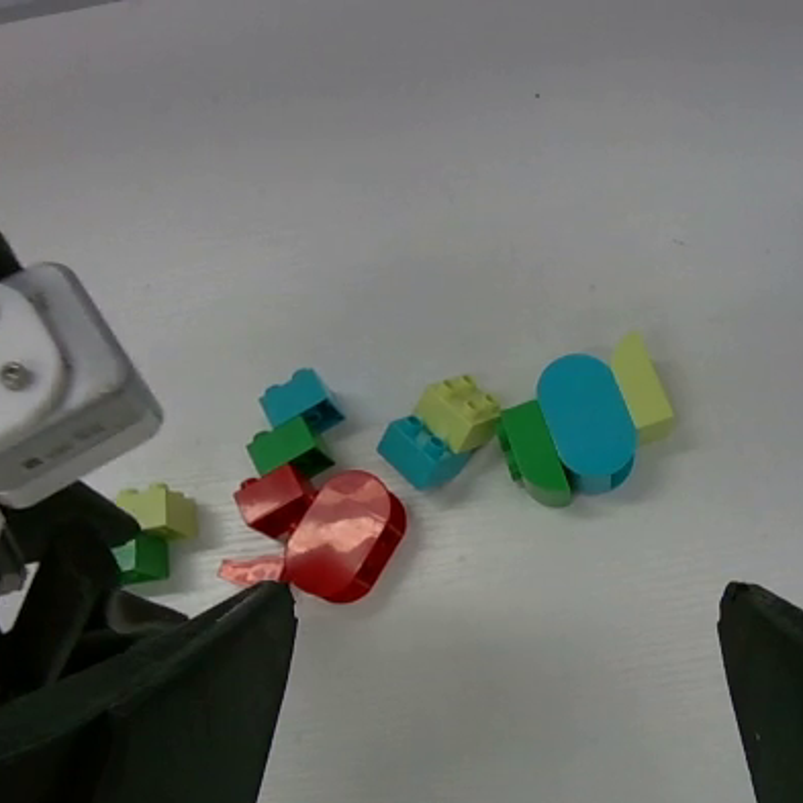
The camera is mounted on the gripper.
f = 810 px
**Question:** Which sideways nudge to the light blue brick near (419, 454) is the risky one with the yellow-green brick near (634, 366) nearby, right or left from the camera's view?
a: left b: right
**Answer:** b

**Question:** To move the view from the yellow-green brick near (634, 366) over to the green brick near (293, 444), should the camera pan right or left?
a: right b: left
**Answer:** b

**Question:** Starting above the green brick near (293, 444), does the gripper need to move right in the image to reach the light blue brick near (419, 454)?
a: yes b: no
**Answer:** a

